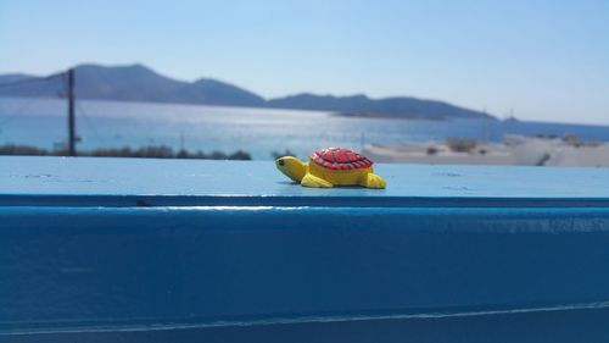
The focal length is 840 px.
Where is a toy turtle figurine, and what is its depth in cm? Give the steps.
Location: (331, 169)
Endpoints: (277, 165), (384, 181)
Size in the image = √((384 − 277)² + (181 − 165)²) = 108 px
True size ≈ 4.4 cm
Distance = focal length × true size / size in the image = 840 × 4.4 / 108 = 34.2 cm
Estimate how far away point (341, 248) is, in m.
0.30
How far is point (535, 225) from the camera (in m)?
0.32
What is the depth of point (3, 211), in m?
0.28
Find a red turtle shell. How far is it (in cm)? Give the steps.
Location: (340, 159)
Endpoints: (308, 156), (372, 162)
Size in the image = √((372 − 308)² + (162 − 156)²) = 64 px
True size ≈ 2.6 cm
Distance = focal length × true size / size in the image = 840 × 2.6 / 64 = 34.1 cm
